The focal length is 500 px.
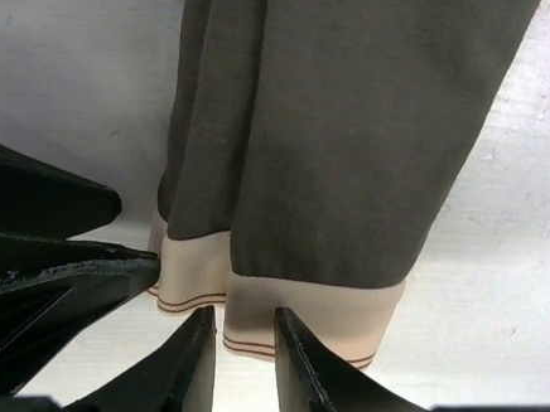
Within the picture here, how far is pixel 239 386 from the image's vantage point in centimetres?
21.0

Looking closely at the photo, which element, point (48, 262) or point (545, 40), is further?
point (545, 40)

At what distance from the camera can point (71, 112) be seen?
0.493 ft

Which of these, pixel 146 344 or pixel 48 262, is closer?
pixel 48 262

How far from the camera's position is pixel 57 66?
0.471ft

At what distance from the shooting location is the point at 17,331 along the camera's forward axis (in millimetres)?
113

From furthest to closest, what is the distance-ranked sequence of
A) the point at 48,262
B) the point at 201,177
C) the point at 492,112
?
the point at 492,112 > the point at 201,177 > the point at 48,262

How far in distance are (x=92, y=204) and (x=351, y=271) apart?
0.266ft

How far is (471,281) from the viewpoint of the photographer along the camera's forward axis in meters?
0.18

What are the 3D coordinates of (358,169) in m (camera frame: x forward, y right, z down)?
(0.134, 0.022, -0.009)

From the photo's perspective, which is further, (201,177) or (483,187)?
(483,187)

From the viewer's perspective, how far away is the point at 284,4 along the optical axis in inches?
4.58

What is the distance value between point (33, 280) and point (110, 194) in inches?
2.20

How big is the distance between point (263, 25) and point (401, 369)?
0.496 feet

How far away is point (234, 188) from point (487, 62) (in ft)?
0.24

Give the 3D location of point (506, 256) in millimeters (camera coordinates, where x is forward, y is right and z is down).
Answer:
(179, 82, 18)

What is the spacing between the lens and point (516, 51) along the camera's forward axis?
0.14 metres

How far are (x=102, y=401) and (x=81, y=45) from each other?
10.5cm

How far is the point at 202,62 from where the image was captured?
0.12 meters

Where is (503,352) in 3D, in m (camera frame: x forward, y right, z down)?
(0.201, 0.093, 0.059)

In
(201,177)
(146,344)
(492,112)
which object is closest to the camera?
(201,177)

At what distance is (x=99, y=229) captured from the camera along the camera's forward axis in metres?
0.17

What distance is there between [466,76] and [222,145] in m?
0.07
